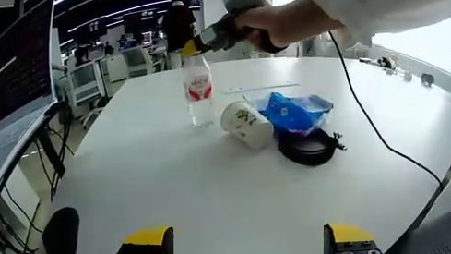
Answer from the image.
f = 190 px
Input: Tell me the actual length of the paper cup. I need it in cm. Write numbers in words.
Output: eleven centimetres
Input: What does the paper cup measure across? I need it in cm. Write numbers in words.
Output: six centimetres
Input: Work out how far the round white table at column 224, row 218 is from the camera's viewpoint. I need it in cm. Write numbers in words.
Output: twenty-three centimetres
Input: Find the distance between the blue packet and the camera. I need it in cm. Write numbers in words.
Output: thirty-eight centimetres
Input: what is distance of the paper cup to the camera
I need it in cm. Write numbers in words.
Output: thirty-three centimetres
